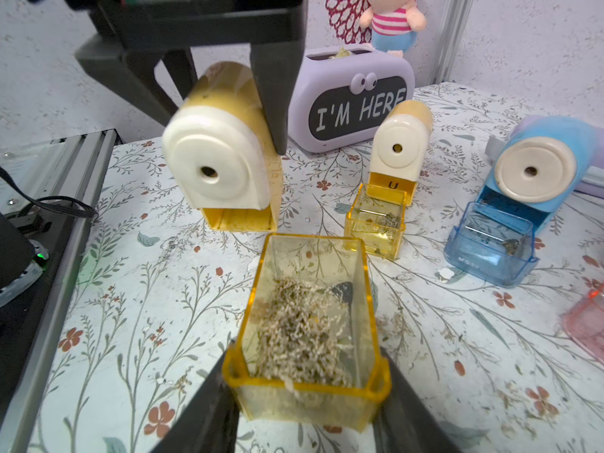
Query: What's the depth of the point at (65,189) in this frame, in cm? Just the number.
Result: 31.2
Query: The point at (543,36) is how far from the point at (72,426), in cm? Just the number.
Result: 77.3
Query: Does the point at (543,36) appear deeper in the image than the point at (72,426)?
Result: Yes.
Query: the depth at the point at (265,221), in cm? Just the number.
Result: 16.0
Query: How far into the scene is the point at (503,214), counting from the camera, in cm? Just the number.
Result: 24.0
